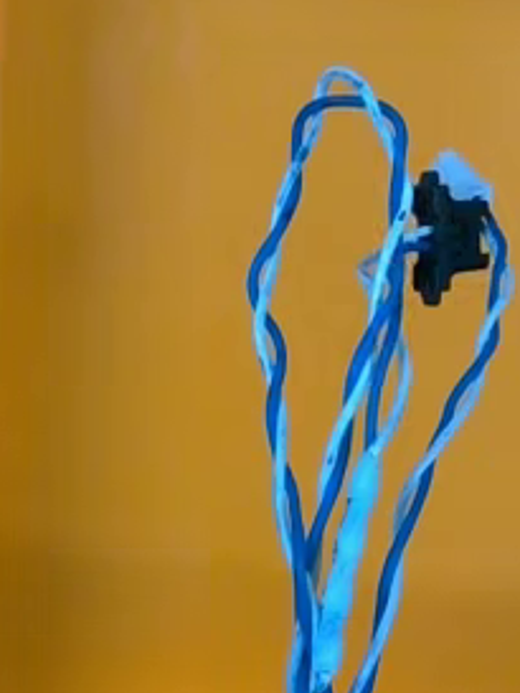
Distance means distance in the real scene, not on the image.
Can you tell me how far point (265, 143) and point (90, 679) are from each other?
14.6 centimetres

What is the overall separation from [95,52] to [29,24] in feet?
0.054

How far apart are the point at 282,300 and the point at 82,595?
93 mm

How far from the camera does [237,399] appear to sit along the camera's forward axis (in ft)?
0.831

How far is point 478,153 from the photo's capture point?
24.4 centimetres

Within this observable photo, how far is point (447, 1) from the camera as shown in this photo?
23.9 cm

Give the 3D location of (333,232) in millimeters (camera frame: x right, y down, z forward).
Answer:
(18, -28, 247)

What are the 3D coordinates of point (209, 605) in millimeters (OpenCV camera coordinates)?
(-13, 68, 261)

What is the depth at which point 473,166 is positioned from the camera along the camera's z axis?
244mm

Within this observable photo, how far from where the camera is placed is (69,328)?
25.1cm

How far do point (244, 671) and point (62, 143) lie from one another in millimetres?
143

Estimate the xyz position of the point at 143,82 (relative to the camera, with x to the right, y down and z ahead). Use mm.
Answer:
(-28, -63, 243)

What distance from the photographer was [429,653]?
0.263m

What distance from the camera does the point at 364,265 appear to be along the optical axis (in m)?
0.243

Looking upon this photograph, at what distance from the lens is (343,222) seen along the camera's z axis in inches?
9.71

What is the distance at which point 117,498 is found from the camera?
257mm

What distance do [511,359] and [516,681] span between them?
89 millimetres
